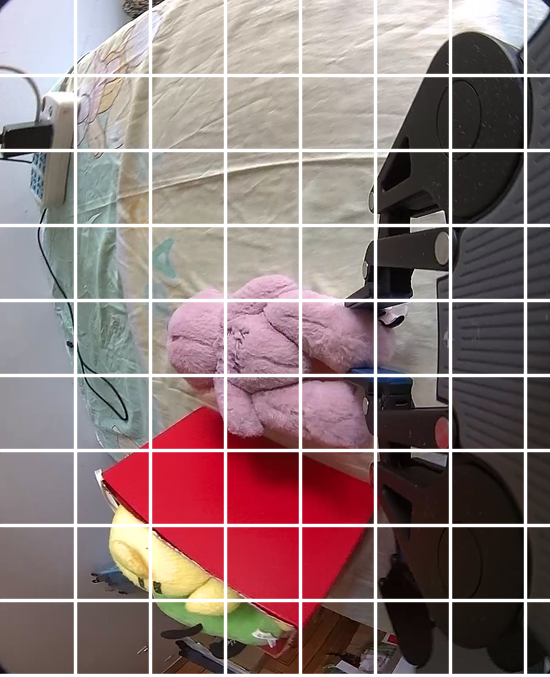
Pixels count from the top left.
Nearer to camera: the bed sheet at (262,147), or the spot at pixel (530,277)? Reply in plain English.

In the comparison between the bed sheet at (262,147) and the spot at pixel (530,277), the closer to the camera is the spot at pixel (530,277).

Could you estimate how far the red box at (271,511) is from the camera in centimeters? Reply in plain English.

From the viewpoint of this photo, the red box at (271,511) is 19.9 cm away.

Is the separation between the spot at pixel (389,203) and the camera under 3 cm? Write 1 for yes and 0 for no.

0

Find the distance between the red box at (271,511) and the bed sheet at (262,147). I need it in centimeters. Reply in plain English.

The distance from the red box at (271,511) to the bed sheet at (262,147) is 24.2 cm.

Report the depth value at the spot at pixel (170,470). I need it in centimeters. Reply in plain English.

Looking through the camera, the spot at pixel (170,470) is about 22.6 cm away.

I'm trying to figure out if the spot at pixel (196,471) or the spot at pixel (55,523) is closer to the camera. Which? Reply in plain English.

For the spot at pixel (196,471) versus the spot at pixel (55,523), closer to the camera is the spot at pixel (196,471).

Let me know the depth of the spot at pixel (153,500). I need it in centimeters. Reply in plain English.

From where the picture was taken, the spot at pixel (153,500) is about 19.8 cm away.

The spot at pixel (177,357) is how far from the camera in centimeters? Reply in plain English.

From the lens, the spot at pixel (177,357) is about 17.5 cm away.

